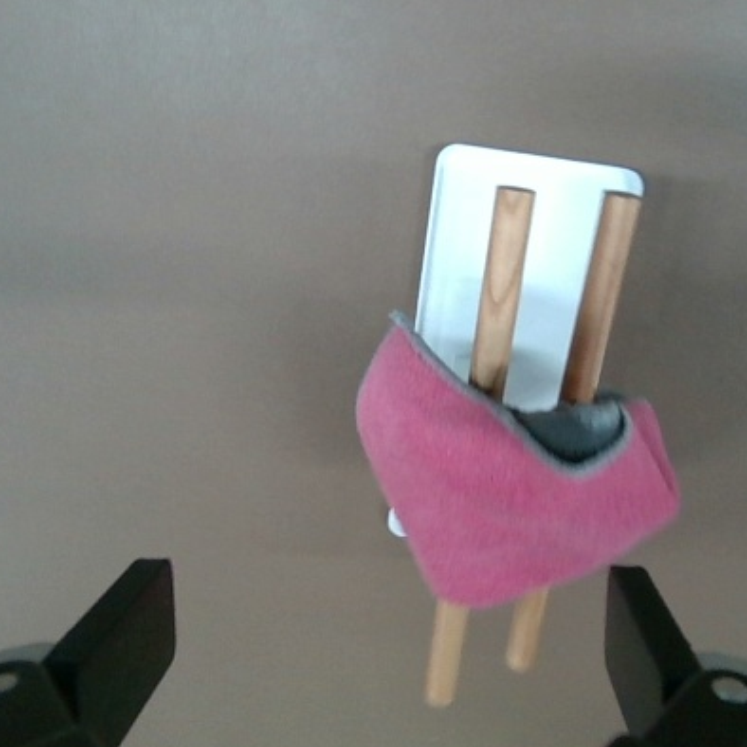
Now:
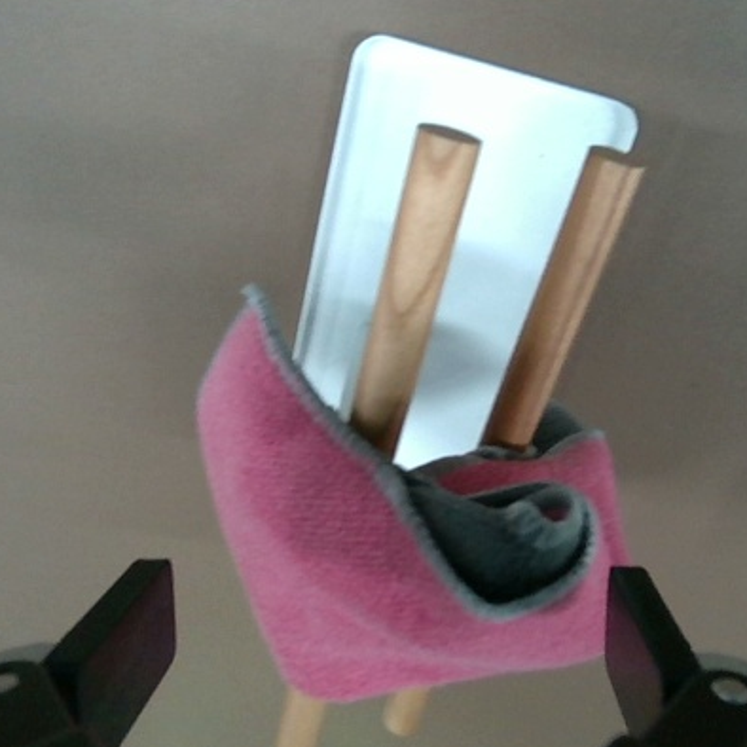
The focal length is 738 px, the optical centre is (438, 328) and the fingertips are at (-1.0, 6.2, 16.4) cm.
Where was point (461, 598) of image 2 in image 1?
[552, 466]
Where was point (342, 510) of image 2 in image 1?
[471, 434]
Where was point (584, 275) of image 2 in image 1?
[612, 274]
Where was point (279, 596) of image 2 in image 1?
[430, 516]
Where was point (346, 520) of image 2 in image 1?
[474, 440]
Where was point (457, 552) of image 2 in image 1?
[547, 440]
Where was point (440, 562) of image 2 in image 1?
[537, 447]
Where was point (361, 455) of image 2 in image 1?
[480, 400]
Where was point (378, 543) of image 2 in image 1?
[496, 449]
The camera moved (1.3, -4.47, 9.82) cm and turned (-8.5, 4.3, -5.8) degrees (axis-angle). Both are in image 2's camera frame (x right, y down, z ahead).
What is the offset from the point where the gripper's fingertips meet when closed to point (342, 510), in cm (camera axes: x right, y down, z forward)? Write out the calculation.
Same point in image 1: (471, 434)
Lens distortion: small
Without the rotation = (471, 434) rotated by (8.5, -4.3, 5.8) degrees = (410, 324)
Disparity in y = 324 - 510 = -186 px
Pixels from centre = 324 - 328 = -4 px
Depth = (focal length * move down - pixels from centre * move ahead) / disparity = (738 * (-4.47) - (-4) * 9.82) / (-186) = (-3298.86 - (-39.28)) / (-186) = -3259.58 / (-186) = 17.5 cm
Right of the camera = (x - centre x) * depth / focal length = (342 - 438) * 17.5 / 738 = -2.3 cm
Down from the camera = (y - centre y) * depth / focal length = (510 - 328) * 17.5 / 738 = 4.3 cm
From the fingertips = (right, down, depth) - fingertips = (-2.3, 4.3, 17.5) - (-1.0, 6.2, 16.4) = (-1.3, -1.9, 1.1) cm
Between the fingers? no
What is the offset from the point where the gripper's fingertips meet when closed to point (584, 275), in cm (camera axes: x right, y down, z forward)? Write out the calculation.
Same point in image 1: (612, 274)
Lens distortion: small
Without the rotation = (612, 274) rotated by (8.5, -4.3, 5.8) degrees = (567, 179)
Disparity in y = 179 - 275 = -96 px
Pixels from centre = 179 - 328 = -149 px
Depth = (focal length * move down - pixels from centre * move ahead) / disparity = (738 * (-4.47) - (-149) * 9.82) / (-96) = (-3298.86 - (-1463.18)) / (-96) = -1835.68 / (-96) = 19.1 cm
Right of the camera = (x - centre x) * depth / focal length = (584 - 438) * 19.1 / 738 = 3.8 cm
Down from the camera = (y - centre y) * depth / focal length = (275 - 328) * 19.1 / 738 = -1.4 cm
From the fingertips = (right, down, depth) - fingertips = (3.8, -1.4, 19.1) - (-1.0, 6.2, 16.4) = (4.8, -7.6, 2.7) cm
Between the fingers? no
